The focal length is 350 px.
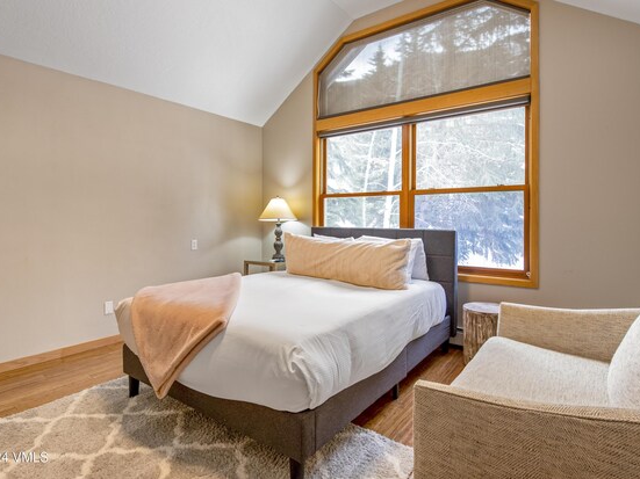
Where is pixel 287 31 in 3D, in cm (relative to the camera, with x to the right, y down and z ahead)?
(-32, -211, 356)

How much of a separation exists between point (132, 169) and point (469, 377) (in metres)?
3.40

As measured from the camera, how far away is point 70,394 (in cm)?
235

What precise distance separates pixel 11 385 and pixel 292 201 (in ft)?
9.72

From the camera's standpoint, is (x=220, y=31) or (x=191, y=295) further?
(x=220, y=31)

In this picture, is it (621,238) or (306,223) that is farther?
(306,223)

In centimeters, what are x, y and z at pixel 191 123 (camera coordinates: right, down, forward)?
(-140, -127, 389)

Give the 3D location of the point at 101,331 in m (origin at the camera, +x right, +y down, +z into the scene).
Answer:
(-1.98, 0.84, 3.30)

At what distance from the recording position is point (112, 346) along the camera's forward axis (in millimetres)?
3304

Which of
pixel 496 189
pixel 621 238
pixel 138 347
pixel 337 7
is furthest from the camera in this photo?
pixel 337 7

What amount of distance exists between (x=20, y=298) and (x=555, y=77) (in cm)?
448

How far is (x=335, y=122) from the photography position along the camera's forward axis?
391cm

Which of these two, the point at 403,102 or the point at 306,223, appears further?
the point at 306,223

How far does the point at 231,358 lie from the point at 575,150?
2.76m

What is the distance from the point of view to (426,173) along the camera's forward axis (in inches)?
132

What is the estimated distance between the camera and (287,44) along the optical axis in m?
3.70

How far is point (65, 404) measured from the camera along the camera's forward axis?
2212mm

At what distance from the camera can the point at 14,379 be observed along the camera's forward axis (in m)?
2.65

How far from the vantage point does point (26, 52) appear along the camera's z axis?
109 inches

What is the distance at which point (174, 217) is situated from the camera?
3792 millimetres

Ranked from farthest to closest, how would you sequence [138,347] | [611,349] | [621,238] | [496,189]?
[496,189], [621,238], [138,347], [611,349]

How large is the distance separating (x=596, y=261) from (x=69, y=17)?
4.26 m

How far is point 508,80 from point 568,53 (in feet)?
1.40
